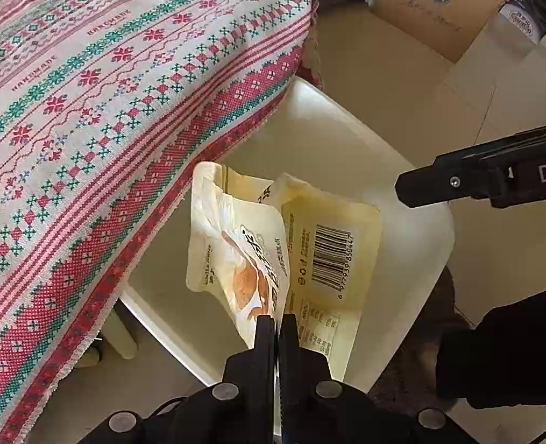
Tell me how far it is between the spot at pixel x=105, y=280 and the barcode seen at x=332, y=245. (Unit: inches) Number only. 4.7
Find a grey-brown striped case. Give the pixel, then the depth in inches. Not in frame
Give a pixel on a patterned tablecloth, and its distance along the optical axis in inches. x=43, y=120, 6.4 inches
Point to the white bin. x=420, y=223
